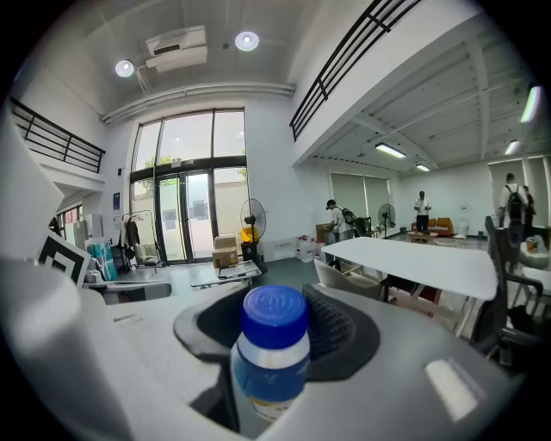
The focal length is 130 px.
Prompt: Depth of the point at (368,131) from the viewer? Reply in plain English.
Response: Looks like 2.09 m.

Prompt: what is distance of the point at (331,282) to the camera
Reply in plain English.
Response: The camera is 0.71 m from the point at (331,282).

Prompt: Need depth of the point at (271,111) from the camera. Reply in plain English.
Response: It's roughly 3.37 m from the lens.

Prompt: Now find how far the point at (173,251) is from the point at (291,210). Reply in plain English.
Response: Looks like 3.48 m.

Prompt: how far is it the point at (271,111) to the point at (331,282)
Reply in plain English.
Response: 4.65 m

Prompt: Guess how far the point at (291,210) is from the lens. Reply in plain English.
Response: Maybe 3.48 m.

